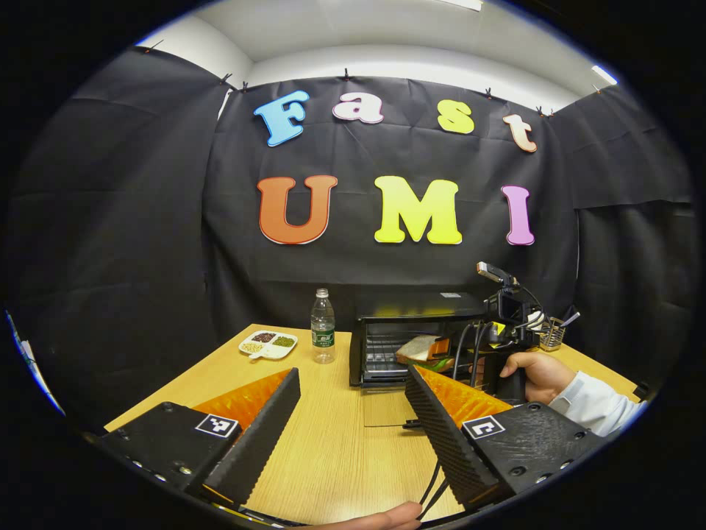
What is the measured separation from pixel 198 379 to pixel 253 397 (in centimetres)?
50.1

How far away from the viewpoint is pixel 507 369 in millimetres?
227

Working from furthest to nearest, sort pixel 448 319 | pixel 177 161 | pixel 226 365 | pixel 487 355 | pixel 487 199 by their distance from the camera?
pixel 487 199 → pixel 177 161 → pixel 226 365 → pixel 448 319 → pixel 487 355

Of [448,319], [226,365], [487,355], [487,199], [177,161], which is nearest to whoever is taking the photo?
[487,355]

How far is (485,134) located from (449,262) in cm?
76.7

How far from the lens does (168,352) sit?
62.7 centimetres

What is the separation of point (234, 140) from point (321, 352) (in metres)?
1.040

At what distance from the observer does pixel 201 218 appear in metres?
0.833

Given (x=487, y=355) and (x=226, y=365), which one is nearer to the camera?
(x=487, y=355)

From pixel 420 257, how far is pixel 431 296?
0.291 meters

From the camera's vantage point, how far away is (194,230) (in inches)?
30.59

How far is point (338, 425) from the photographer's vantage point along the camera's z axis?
1.076ft

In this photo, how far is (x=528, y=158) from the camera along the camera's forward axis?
819 millimetres

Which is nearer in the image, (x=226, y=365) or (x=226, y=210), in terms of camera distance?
(x=226, y=365)

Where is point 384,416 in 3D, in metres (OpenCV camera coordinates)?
(0.057, 0.326, 0.357)

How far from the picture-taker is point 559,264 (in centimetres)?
85.5

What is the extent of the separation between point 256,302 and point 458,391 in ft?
3.008

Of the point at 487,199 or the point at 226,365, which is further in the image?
the point at 487,199

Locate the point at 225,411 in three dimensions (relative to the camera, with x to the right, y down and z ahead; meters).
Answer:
(-0.061, 0.078, 0.077)

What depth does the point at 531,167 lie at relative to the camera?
0.820 m

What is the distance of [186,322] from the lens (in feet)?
2.391

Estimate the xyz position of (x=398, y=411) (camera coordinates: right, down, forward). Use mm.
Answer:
(87, 325, 371)

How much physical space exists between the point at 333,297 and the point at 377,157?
0.660 metres
